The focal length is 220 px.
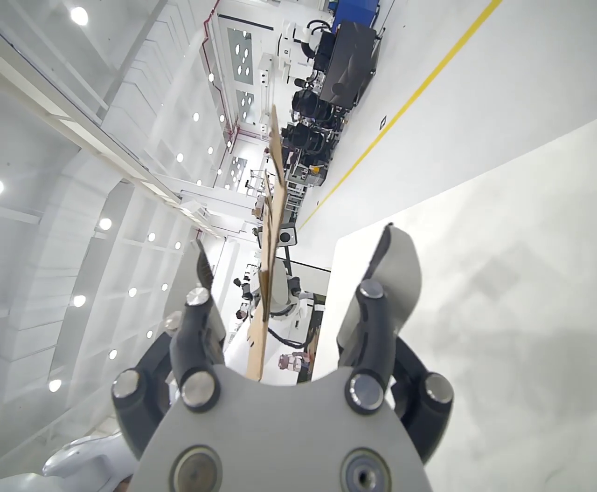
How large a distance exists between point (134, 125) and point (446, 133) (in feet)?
17.230

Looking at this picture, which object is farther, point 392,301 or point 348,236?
point 348,236

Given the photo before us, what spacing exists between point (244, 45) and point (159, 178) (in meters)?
4.450

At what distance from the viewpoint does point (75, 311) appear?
3866 mm

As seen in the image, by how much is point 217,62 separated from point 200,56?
30.66 inches

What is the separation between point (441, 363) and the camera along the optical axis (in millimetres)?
272

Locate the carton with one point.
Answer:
[271,224]

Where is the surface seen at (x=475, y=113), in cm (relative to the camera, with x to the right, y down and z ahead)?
(100.8, -66.9, 116.5)

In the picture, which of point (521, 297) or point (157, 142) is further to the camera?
point (157, 142)

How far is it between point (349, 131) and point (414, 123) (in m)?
2.195

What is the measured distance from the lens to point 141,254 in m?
5.218

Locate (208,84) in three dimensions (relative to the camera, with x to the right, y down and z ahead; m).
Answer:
(-2.411, -4.181, 6.039)

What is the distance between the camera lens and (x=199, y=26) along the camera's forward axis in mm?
5080

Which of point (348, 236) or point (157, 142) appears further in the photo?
point (157, 142)

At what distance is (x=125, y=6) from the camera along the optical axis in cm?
344.3

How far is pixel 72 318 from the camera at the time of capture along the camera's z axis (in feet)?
12.435

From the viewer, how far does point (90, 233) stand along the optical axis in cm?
405.9

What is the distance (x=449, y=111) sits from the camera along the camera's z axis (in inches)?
54.67
